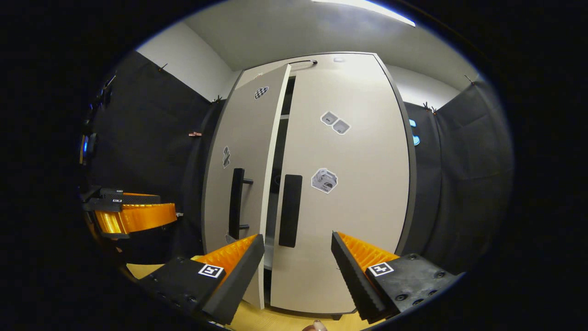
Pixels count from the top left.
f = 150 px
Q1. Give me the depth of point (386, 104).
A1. It's roughly 25.4 cm from the lens.

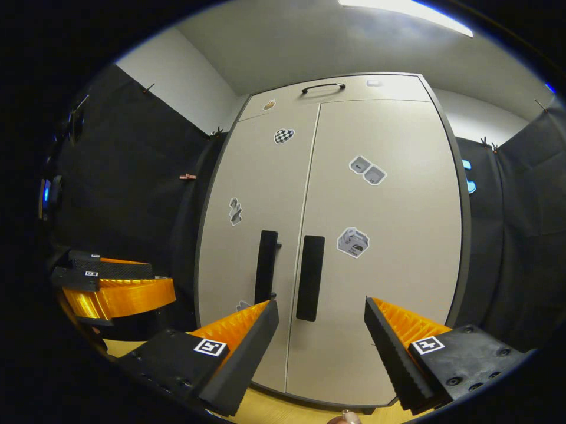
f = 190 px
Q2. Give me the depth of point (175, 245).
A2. It's roughly 85.0 cm from the lens.

